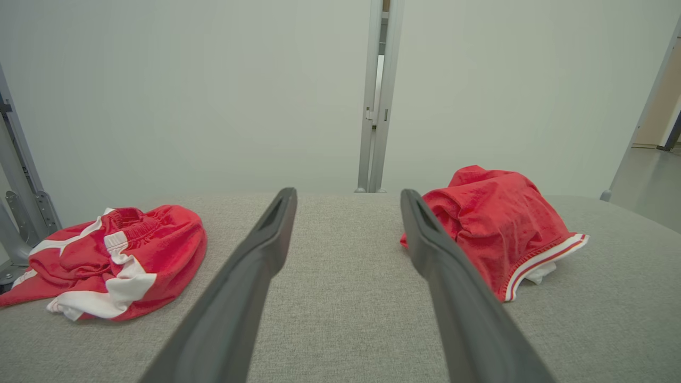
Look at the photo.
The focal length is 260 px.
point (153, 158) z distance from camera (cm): 77.1
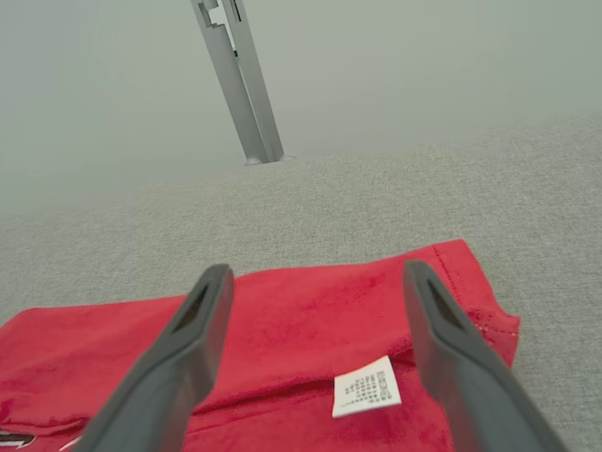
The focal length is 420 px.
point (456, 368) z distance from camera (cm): 7.6
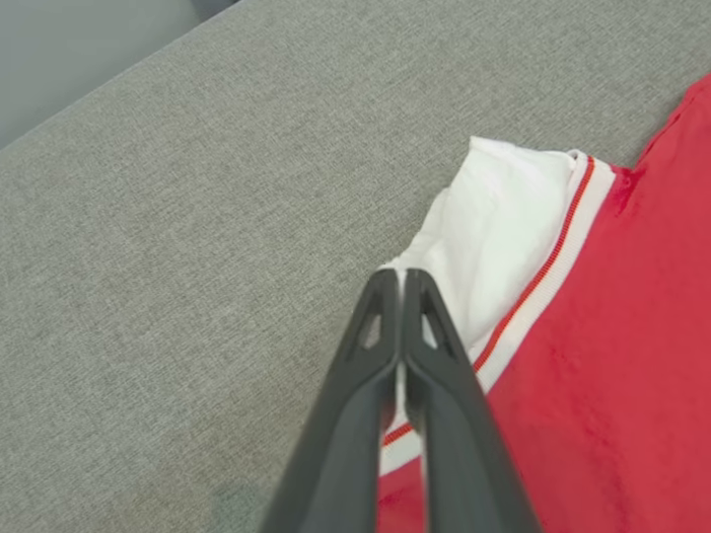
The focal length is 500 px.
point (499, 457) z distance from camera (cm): 6.7
